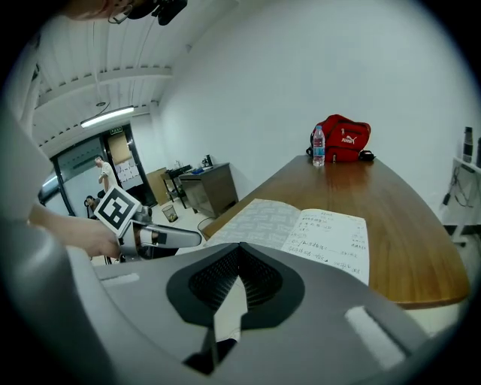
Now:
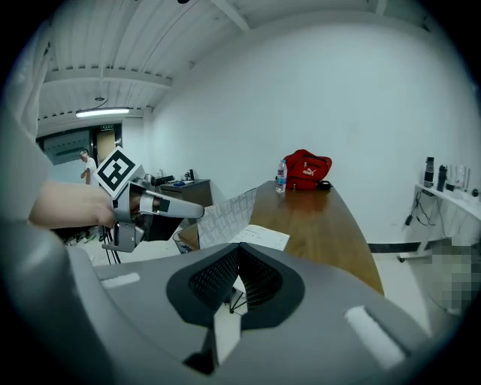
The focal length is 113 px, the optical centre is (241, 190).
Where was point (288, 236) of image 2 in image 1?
[363, 222]
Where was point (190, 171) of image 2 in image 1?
[207, 156]
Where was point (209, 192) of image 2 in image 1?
[230, 176]
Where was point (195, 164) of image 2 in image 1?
[210, 149]
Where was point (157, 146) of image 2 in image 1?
[169, 138]
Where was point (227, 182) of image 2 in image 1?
[248, 163]
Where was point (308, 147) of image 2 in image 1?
[340, 112]
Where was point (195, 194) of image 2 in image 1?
[215, 179]
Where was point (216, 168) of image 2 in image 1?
[235, 149]
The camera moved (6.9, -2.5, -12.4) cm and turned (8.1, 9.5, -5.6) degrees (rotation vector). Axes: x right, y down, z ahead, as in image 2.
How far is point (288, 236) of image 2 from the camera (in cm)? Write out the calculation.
Match in image 1: (363, 222)
Lens distortion: too large to triangulate
Depth by eye ≈ 30.5 cm
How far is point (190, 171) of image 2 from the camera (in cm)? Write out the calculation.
Match in image 1: (207, 156)
Lens distortion: small
Corrected for the turn = (207, 156) rotated by (-8.1, -9.5, 5.6) degrees = (190, 167)
Parallax in y = 167 - 171 = -4 px, too small to triangulate
Depth by eye ≈ 176.2 cm
